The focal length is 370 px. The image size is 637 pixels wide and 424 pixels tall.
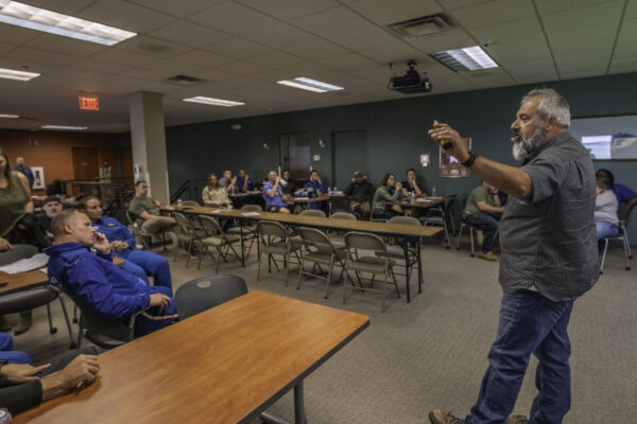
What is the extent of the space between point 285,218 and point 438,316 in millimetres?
2518

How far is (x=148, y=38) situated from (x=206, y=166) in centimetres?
923

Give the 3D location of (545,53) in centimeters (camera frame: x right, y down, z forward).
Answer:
(310, -217, 502)

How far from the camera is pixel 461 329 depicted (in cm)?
340

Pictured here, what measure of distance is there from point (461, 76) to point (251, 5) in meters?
4.42

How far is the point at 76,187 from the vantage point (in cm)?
1385

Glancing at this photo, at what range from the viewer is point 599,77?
6.55 m

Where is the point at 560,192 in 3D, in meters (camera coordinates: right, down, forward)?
(1.02, -0.08, 1.55)

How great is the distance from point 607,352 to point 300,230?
3058 millimetres

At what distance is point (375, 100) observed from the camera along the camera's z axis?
28.9 ft

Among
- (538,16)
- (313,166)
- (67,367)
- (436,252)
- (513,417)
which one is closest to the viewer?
(67,367)

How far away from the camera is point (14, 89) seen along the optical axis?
21.6 ft

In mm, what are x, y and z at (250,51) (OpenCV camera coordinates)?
(-868, -2040, 4648)

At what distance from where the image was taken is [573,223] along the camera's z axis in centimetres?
159

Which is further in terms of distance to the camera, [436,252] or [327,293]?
[436,252]

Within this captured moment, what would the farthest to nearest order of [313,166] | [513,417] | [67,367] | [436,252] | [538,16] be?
[313,166] → [436,252] → [538,16] → [513,417] → [67,367]

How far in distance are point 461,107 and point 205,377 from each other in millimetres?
7992

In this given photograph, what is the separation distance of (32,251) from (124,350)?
266cm

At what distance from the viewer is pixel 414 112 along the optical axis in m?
8.49

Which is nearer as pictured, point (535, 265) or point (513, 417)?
point (535, 265)

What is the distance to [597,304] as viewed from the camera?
12.8 ft

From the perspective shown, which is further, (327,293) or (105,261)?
(327,293)

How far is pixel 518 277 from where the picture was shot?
1.66 m
